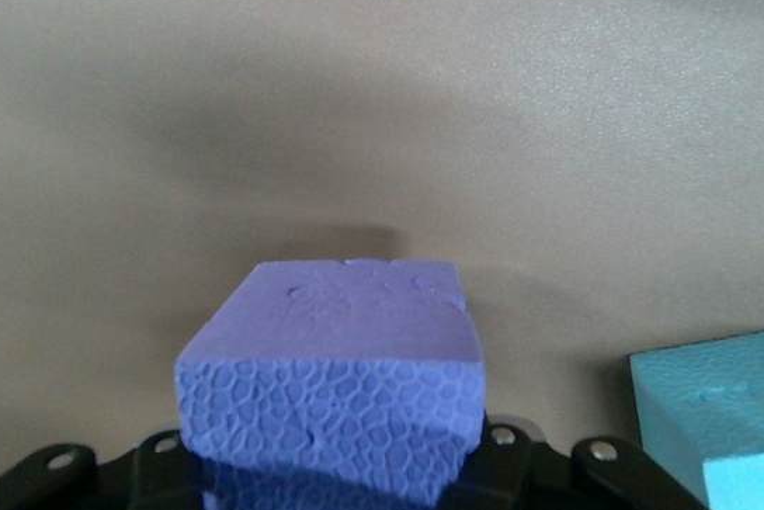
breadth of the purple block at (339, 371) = 0.058 m
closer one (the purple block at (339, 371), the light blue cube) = the purple block
